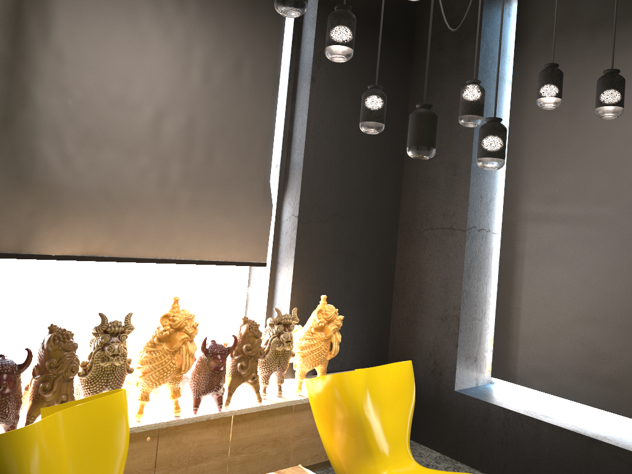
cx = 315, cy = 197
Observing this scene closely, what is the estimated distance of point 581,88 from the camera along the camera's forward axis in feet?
13.3

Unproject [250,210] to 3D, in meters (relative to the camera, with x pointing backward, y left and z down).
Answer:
(-3.97, 0.48, 0.10)

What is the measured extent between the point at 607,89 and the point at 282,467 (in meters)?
2.85

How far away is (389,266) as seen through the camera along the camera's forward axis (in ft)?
15.2

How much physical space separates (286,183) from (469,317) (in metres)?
1.75

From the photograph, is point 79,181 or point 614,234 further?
point 614,234

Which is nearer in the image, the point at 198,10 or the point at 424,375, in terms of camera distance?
the point at 198,10

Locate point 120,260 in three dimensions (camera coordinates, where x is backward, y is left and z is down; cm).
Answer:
(-337, 121, 39)

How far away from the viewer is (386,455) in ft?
9.47

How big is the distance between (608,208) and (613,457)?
1598 mm

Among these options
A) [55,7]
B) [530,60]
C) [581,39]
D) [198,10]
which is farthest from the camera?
[530,60]

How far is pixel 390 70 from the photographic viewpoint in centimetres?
460

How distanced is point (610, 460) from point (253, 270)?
266cm

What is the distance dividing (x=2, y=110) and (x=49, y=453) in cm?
190

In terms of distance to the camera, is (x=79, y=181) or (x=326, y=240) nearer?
(x=79, y=181)

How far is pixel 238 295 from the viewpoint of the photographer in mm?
4287

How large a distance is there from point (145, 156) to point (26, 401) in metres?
1.52

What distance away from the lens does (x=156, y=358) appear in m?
2.83

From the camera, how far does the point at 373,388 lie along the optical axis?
3.00 metres

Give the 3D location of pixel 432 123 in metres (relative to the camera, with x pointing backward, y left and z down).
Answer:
(-2.30, -0.49, -0.31)

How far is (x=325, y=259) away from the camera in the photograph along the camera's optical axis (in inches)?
164

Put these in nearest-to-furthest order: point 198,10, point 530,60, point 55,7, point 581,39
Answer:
point 55,7, point 198,10, point 581,39, point 530,60

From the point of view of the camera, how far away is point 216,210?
149 inches
